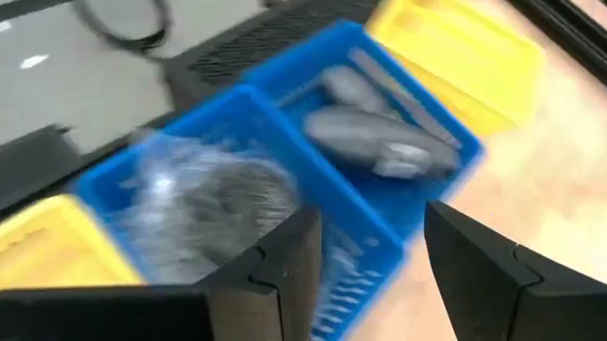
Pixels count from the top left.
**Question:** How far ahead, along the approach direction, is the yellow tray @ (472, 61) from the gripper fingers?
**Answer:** 29.3 cm

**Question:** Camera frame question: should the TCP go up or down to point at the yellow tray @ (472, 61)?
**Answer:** up

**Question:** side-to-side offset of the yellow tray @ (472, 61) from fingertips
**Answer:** right 13.5 cm

